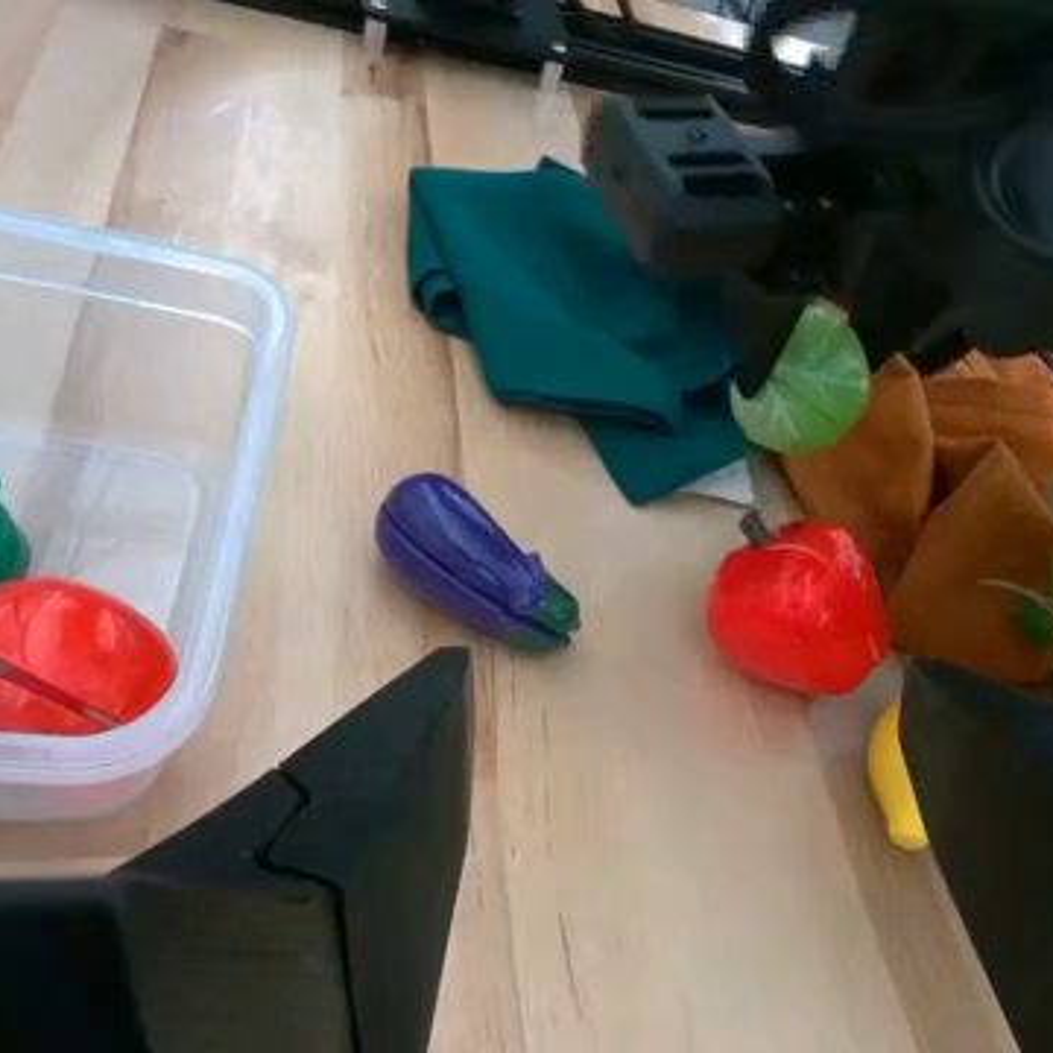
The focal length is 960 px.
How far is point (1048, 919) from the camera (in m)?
0.08
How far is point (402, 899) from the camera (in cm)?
7.3
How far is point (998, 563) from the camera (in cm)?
35.4
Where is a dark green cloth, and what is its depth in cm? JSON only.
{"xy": [565, 285], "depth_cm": 42.0}
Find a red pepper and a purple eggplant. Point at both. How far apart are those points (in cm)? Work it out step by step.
Red pepper: at (802, 609), depth ≈ 30.8 cm
Purple eggplant: at (472, 557), depth ≈ 30.1 cm
Offset across the image ≈ 10.7 cm
Depth offset = 30.8 − 30.1 = 0.7 cm
Straight-line distance = √(offset across the image² + depth offset²) = √(10.7² + 0.7²) = 10.7 cm
